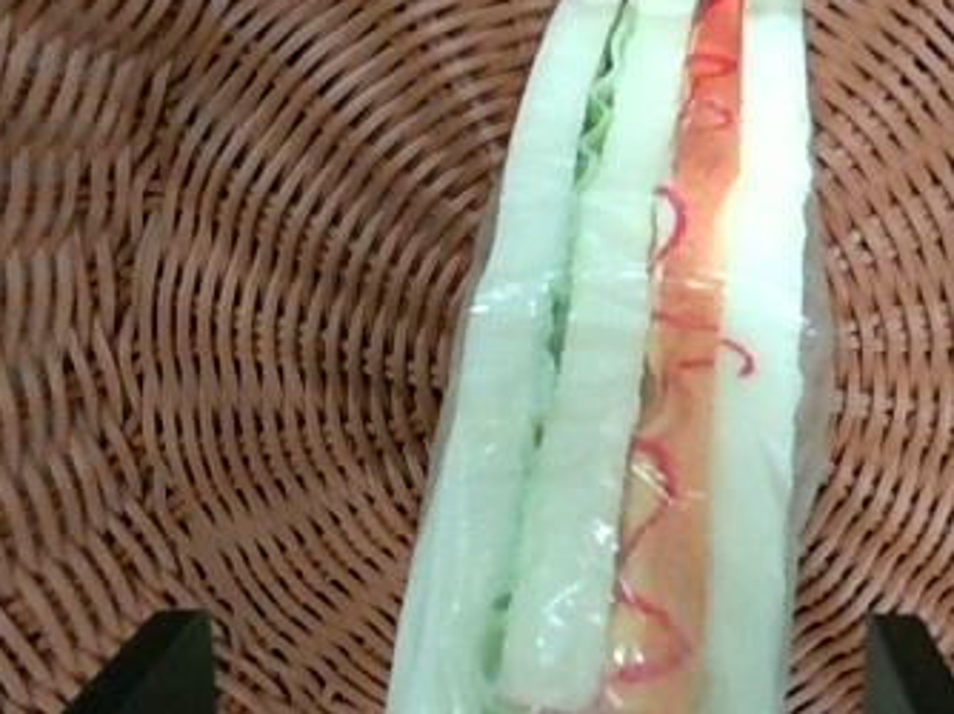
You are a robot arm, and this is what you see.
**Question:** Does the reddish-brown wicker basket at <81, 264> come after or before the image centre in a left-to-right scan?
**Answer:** before

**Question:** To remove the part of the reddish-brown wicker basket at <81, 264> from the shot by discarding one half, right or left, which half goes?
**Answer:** left

